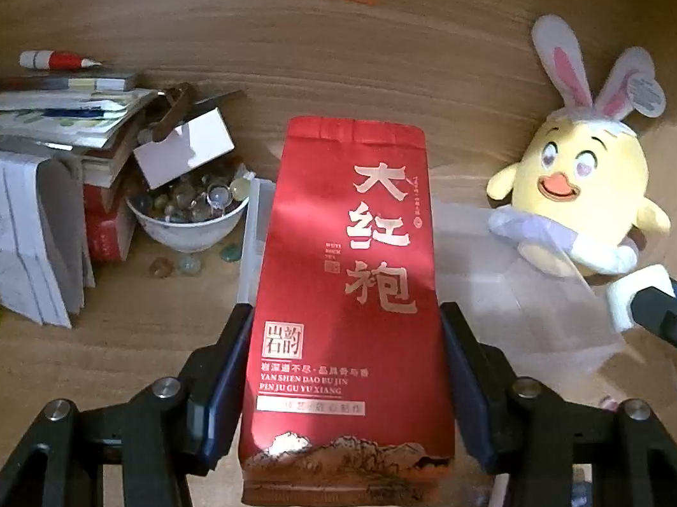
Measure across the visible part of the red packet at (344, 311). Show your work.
True size ≈ 5.2 cm
Opposite edges: (255, 311), (437, 311)
Size in pixels = 437 - 255 = 182 px
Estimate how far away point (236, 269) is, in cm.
31.6
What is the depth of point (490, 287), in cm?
35.7
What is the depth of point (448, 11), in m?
0.325
